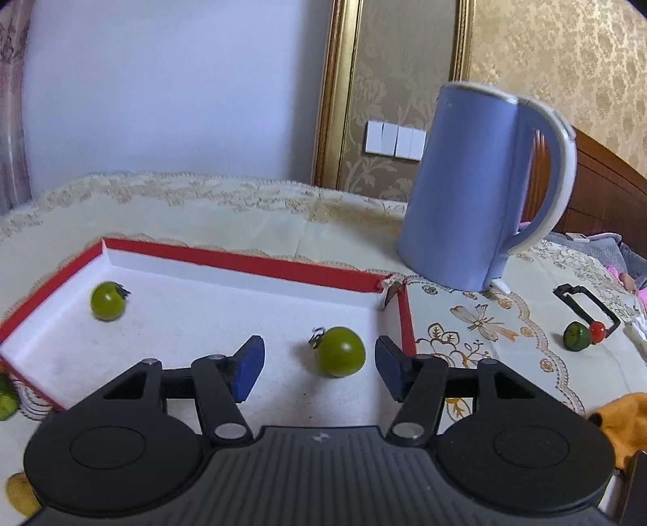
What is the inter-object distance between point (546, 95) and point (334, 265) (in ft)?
3.51

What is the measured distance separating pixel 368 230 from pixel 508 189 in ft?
0.70

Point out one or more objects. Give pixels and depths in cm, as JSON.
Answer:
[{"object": "red box", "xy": [251, 259], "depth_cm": 27.0}]

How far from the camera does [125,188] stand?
51.4 centimetres

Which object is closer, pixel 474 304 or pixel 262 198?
pixel 474 304

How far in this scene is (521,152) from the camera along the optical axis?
0.25 m

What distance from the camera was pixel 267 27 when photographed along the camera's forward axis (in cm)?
66.3

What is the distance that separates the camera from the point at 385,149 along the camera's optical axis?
2.573ft

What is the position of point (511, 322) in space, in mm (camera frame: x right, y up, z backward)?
(210, -57, -280)

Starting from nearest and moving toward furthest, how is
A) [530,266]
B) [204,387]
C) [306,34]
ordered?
[204,387]
[530,266]
[306,34]

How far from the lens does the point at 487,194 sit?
27.4 cm

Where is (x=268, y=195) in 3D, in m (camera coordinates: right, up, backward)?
(-0.093, 0.135, -0.529)

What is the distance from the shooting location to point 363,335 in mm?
244

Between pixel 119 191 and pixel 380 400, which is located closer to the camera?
pixel 380 400

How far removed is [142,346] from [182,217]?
0.26 m

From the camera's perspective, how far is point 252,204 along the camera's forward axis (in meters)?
0.48

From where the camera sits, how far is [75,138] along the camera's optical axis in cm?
75.2

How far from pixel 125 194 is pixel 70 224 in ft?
0.45
